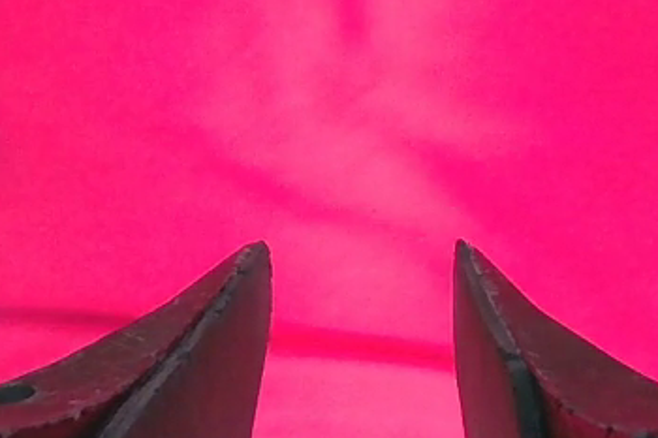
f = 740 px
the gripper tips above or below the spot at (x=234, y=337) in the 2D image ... above
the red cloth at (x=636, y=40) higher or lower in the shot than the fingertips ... higher
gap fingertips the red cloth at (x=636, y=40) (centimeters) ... 15
